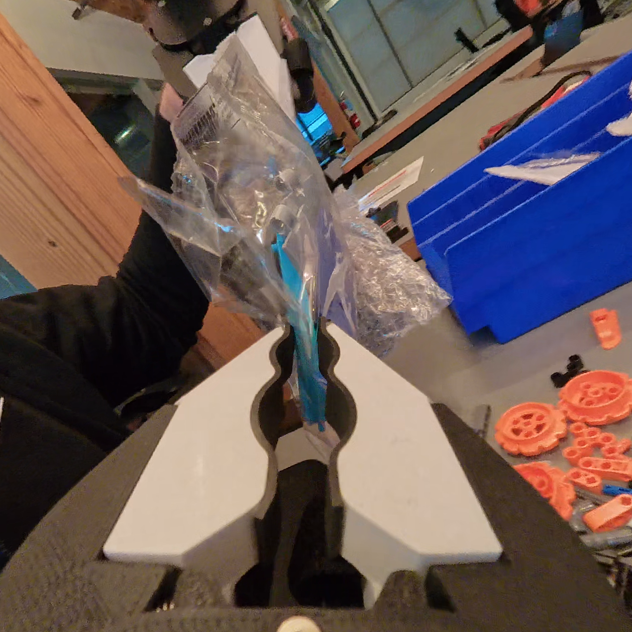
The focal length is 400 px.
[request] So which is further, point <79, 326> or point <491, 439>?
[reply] point <79, 326>
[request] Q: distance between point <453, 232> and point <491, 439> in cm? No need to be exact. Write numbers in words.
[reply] twenty-nine centimetres
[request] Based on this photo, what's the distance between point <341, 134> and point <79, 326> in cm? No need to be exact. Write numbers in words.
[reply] four hundred fifty-six centimetres
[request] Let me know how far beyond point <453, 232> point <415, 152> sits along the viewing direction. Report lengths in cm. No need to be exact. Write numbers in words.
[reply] eighty centimetres
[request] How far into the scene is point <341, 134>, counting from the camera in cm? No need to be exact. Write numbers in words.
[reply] four hundred fifty-three centimetres
